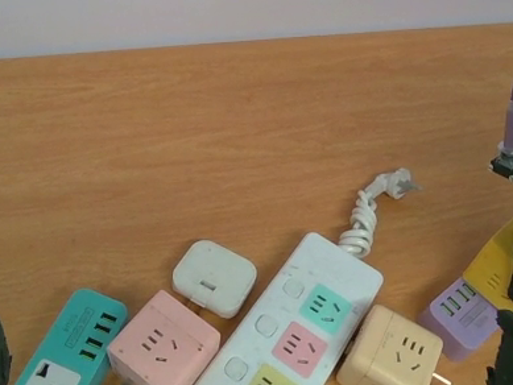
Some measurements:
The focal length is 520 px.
how far is the purple power strip in front of gripper along the direction its pointing
Measure in cm. -> Roughly 26.2 centimeters ahead of the tips.
how far is the adapter @ column 165, row 347 in front of gripper along the direction its pointing
Measure in cm. -> Roughly 19.8 centimeters ahead of the tips.
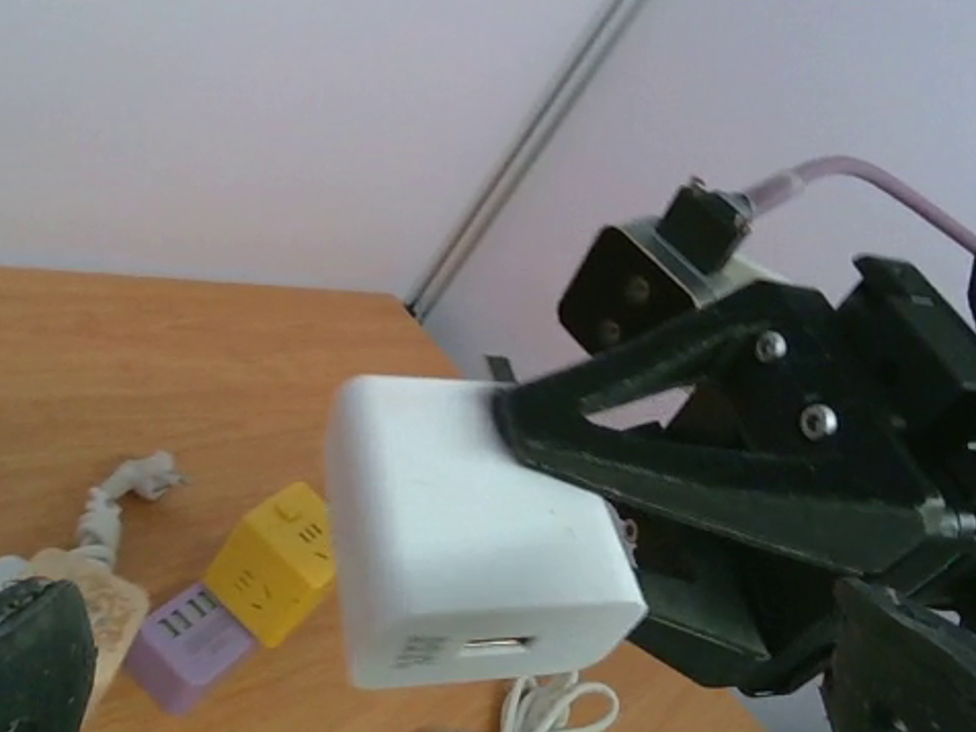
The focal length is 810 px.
how far is the white plug block @ column 484, row 566 in front of gripper along the direction its pointing
Measure in cm. -> Roughly 3.1 centimeters ahead of the tips.
